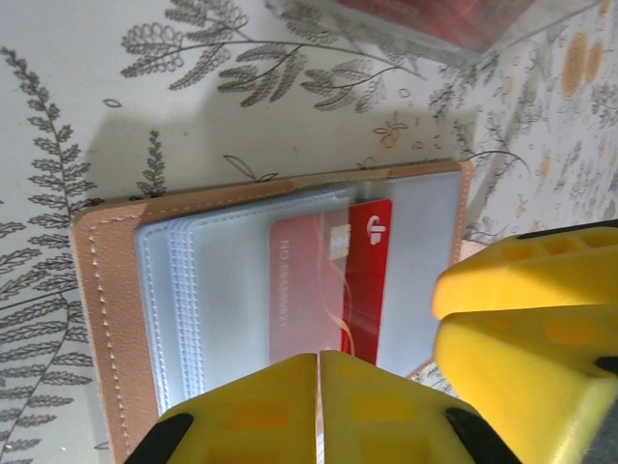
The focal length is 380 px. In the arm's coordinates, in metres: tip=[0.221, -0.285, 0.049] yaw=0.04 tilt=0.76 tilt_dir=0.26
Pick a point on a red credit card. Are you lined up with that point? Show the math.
Red credit card: at (329, 253)
Where the gripper would land, going straight down: (271, 337)
Gap right in the picture ≈ 0.023 m
Gap up in the picture ≈ 0.020 m
Picture right, in the arm's axes = (cos(yaw), sin(yaw)) = (cos(0.04), sin(0.04)) = (0.999, 0.040)
Picture up, in the arm's axes = (-sin(yaw), cos(yaw)) = (-0.040, 0.999)
Move = gap right * picture right + gap up * picture up = 0.023 * (0.999, 0.040) + 0.020 * (-0.040, 0.999) = (0.022, 0.021) m
New position = tip + move = (0.221, -0.285) + (0.022, 0.021) = (0.243, -0.264) m
Length of the move = sqrt(0.022^2 + 0.021^2) = 0.030 m
Lined up (within 0.02 m)? 0.030 >= 0.02, so no
